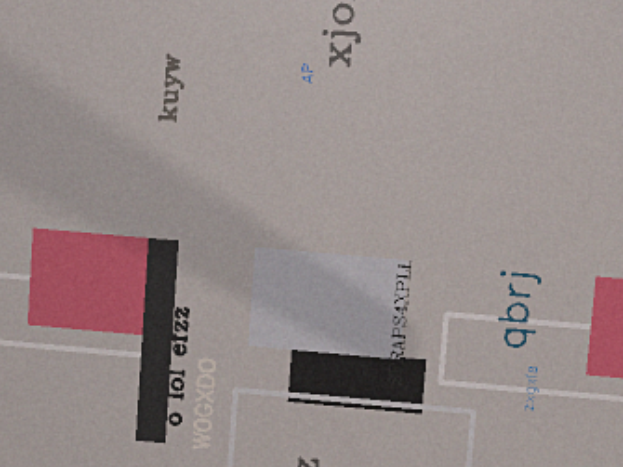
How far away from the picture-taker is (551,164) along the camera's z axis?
161mm

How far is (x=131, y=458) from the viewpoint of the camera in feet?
0.57

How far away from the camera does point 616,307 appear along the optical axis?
0.16m

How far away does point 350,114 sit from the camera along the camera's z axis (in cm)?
16.8

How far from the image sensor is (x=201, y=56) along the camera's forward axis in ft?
0.57

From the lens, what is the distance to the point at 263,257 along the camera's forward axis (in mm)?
170

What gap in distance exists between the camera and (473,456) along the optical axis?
0.16m

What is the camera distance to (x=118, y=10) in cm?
17.6

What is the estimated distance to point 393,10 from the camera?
0.548ft
